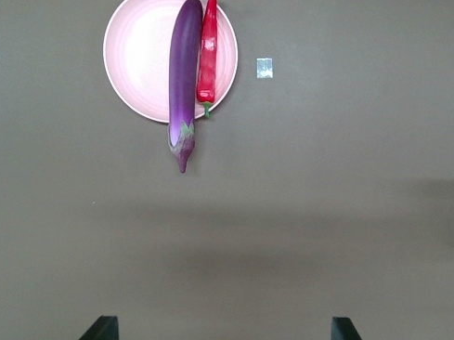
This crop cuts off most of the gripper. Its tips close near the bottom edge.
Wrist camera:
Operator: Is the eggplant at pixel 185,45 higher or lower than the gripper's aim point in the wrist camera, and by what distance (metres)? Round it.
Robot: up: 0.23 meters
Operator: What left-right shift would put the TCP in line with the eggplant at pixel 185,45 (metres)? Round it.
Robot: left: 0.08 meters
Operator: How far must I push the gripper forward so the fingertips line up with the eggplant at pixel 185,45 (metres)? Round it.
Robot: ~0.35 meters
